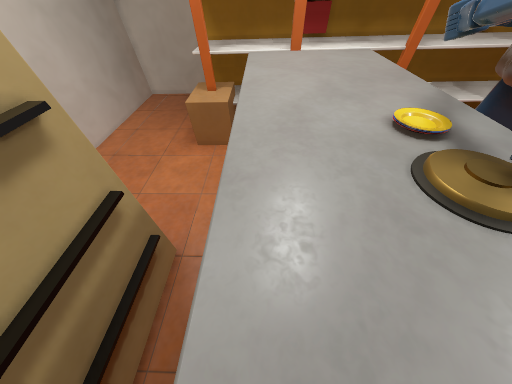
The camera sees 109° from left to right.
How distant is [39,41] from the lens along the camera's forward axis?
1703 millimetres

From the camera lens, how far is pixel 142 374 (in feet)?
3.028

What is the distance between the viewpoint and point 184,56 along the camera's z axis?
2999 mm

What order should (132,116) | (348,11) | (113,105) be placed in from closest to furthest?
(348,11) < (113,105) < (132,116)

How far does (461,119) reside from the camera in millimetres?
763

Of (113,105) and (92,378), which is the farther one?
(113,105)

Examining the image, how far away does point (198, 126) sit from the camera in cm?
208.0

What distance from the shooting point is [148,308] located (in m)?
1.019

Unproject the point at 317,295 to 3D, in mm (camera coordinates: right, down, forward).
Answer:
(115, 194, 343)

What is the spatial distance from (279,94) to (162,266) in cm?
124.4

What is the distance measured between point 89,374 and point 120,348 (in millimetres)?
162

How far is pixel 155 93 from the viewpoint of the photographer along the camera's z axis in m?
3.442

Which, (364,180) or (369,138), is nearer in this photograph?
(364,180)

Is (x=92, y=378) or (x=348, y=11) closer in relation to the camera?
(x=92, y=378)

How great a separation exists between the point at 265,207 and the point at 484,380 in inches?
17.39

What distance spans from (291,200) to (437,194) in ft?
1.268

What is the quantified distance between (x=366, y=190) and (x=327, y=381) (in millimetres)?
427

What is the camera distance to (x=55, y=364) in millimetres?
561

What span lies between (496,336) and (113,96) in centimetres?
362.9

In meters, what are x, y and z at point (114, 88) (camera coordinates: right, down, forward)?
(-1.985, -1.452, 2.564)

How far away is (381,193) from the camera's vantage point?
50.5 cm

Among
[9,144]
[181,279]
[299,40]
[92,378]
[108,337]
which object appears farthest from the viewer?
[299,40]

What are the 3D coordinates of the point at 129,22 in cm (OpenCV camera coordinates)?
(-187.4, -251.1, 270.7)
